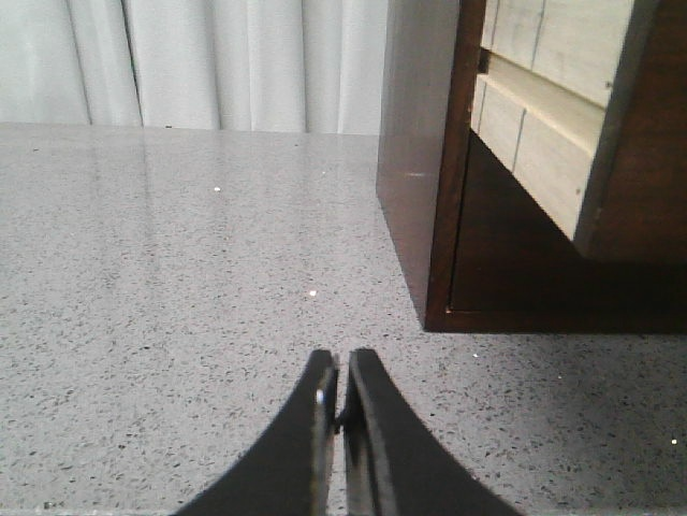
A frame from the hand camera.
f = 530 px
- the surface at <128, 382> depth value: 24.8 cm
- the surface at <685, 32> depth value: 10.8 cm
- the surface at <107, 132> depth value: 69.8 cm
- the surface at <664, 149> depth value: 11.9 cm
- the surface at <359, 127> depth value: 74.5 cm
